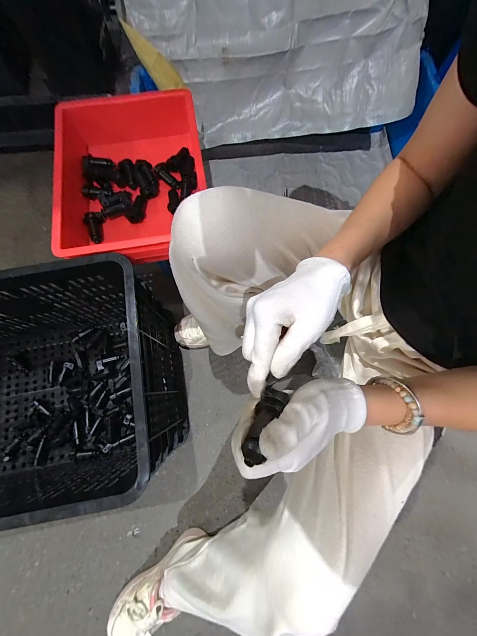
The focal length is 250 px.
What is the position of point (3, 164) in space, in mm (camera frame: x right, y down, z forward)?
(-740, -482, 797)

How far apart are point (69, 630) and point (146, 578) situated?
0.668 feet

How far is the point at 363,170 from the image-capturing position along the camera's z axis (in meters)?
0.841

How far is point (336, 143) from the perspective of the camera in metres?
0.869

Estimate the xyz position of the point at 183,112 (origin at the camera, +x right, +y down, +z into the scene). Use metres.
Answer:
(-0.115, -0.432, 0.534)

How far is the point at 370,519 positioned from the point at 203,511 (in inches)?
17.62

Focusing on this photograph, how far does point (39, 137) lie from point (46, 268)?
0.717 meters

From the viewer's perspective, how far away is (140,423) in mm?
345

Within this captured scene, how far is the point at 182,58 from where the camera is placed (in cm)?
62.1

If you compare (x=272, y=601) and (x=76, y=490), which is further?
(x=76, y=490)

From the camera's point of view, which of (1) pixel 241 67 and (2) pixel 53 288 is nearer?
(2) pixel 53 288

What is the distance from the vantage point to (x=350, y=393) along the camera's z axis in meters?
0.227

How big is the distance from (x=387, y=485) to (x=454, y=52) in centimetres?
103.0

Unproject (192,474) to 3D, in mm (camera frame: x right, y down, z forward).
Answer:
(-110, 376, 609)

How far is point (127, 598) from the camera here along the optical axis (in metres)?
0.513

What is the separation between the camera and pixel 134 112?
1.695 feet

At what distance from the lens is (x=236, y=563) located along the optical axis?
32.3cm

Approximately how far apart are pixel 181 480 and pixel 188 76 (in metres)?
1.005

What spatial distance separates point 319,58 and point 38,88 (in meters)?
0.757

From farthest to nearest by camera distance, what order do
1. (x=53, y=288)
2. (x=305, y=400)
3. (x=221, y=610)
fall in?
(x=53, y=288) → (x=221, y=610) → (x=305, y=400)

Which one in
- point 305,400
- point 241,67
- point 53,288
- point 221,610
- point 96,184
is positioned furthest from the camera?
point 241,67

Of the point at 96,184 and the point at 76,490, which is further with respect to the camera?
the point at 96,184

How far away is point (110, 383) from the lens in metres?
0.654
